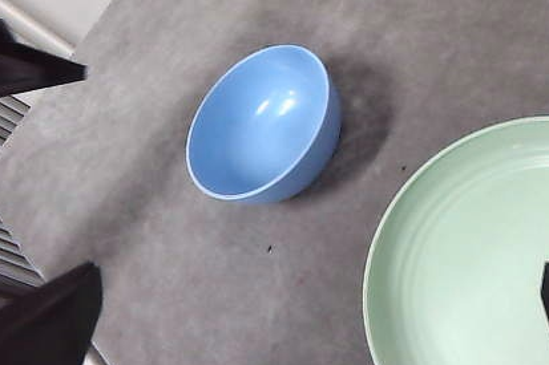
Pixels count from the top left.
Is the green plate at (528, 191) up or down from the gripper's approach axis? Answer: Down.
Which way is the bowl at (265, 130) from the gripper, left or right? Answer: Left.
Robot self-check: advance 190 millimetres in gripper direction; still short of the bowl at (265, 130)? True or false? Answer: True.
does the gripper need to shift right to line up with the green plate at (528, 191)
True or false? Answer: True.
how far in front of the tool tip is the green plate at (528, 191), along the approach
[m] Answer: 0.23 metres.
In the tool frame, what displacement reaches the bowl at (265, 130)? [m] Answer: Left by 0.05 metres, then down by 0.11 metres, then forward by 0.38 metres.
